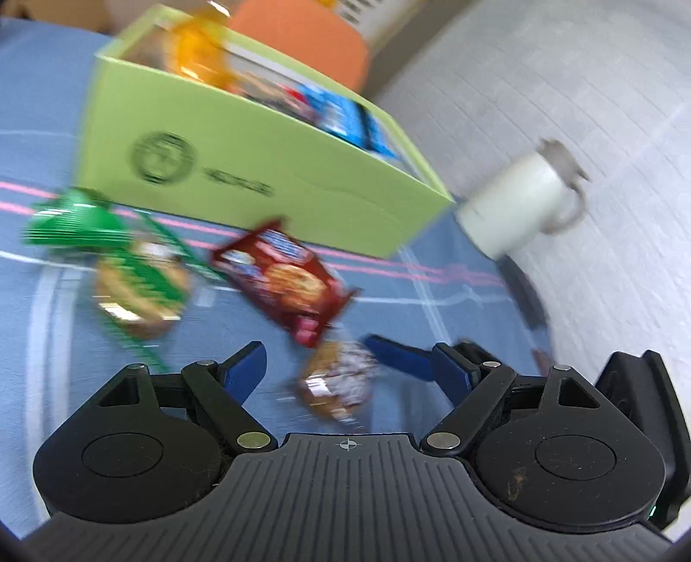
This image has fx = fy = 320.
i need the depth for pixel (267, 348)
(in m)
0.175
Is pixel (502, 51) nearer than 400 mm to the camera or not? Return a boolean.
False
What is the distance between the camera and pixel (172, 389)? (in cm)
8.2
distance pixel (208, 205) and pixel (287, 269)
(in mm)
64
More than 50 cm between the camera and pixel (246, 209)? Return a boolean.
False
